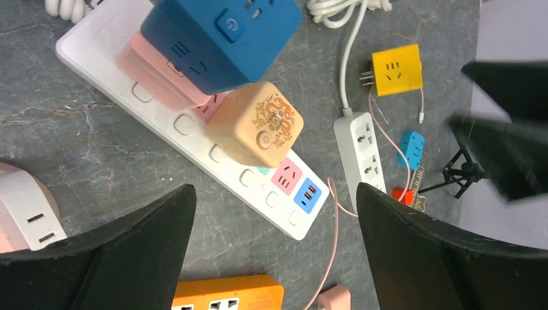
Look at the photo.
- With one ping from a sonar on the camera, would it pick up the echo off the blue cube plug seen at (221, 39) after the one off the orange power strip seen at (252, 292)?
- no
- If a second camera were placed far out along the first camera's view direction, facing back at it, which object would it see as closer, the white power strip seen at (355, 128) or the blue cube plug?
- the white power strip
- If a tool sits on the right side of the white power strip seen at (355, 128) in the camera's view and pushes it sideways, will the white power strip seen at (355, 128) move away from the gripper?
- no
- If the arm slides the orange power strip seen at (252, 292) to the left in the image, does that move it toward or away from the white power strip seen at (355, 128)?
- away from
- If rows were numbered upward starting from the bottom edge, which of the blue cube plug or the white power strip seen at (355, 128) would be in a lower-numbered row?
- the white power strip
